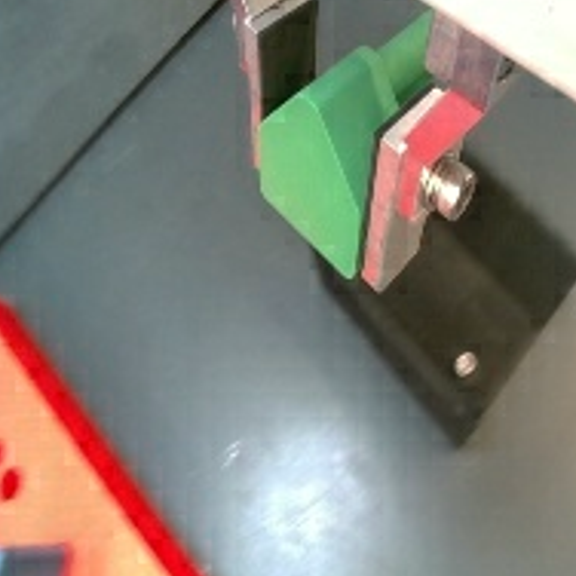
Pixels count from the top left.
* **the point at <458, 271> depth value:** 12.1 in
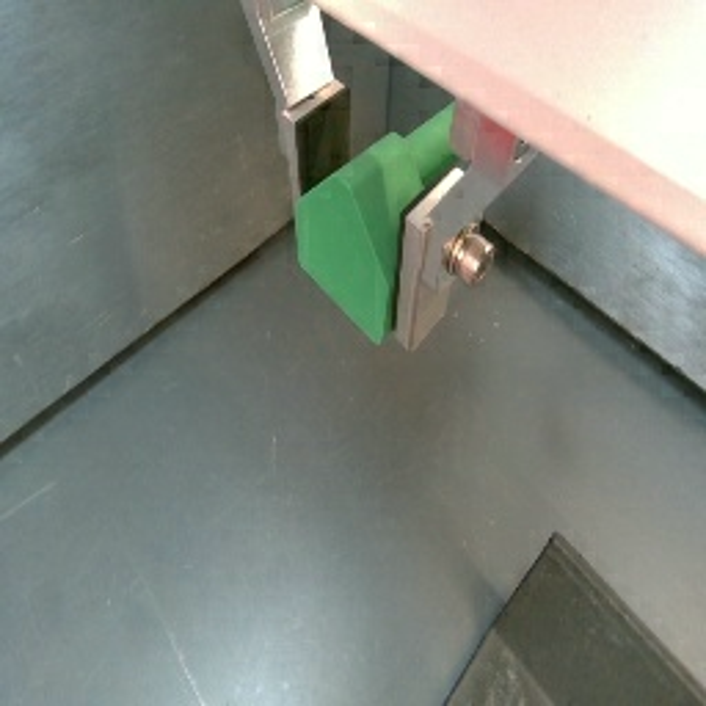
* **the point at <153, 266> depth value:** 9.7 in
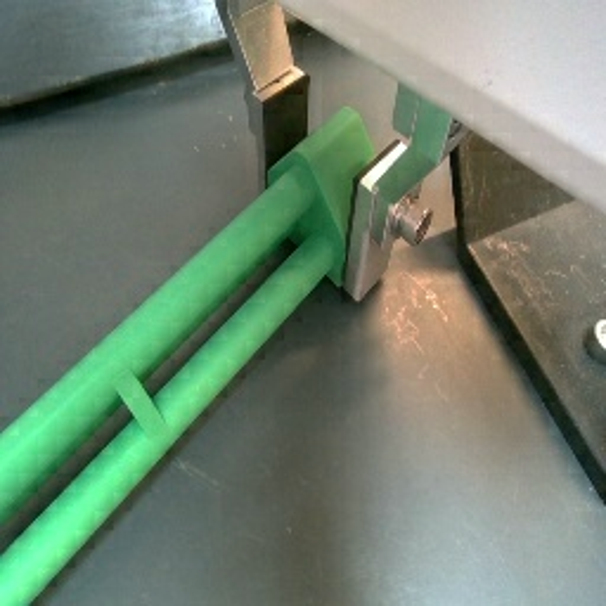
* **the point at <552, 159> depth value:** 2.3 in
